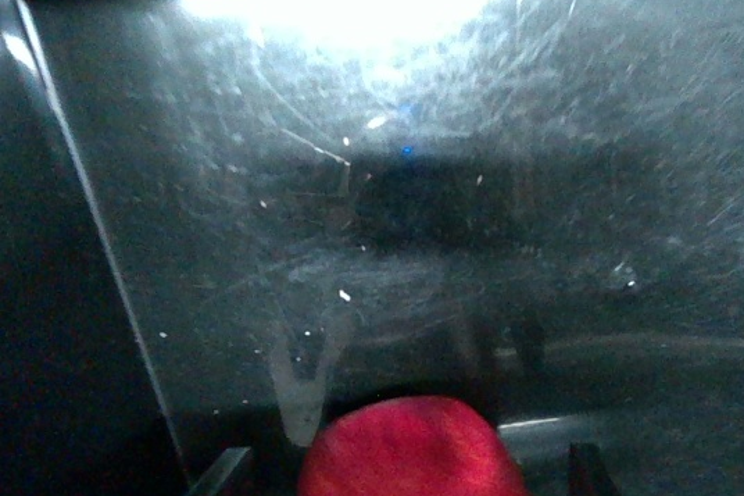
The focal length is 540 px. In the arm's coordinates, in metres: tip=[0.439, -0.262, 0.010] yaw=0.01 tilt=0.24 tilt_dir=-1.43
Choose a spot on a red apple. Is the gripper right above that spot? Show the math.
Red apple: at (414, 492)
Spot straight below the gripper: (415, 423)
Gap right in the image ~ 0.001 m
Gap up in the image ~ 0.014 m (measured parallel to the ground, though from here the point appears below the landing spot)
Image right, in the arm's axes = (cos(yaw), sin(yaw)) = (cos(0.01), sin(0.01)) = (1.000, 0.010)
Image up, in the arm's axes = (-sin(yaw), cos(yaw)) = (-0.010, 1.000)
Move = gap right * image right + gap up * image up = 0.001 * (1.000, 0.010) + 0.014 * (-0.010, 1.000) = (0.001, 0.014) m
Target = tip + move = (0.439, -0.262) + (0.001, 0.014) = (0.440, -0.248) m
Length of the move = sqrt(0.001**2 + 0.014**2) = 0.014 m
Lined up (within 0.02 m)? 0.014 < 0.02, so yes
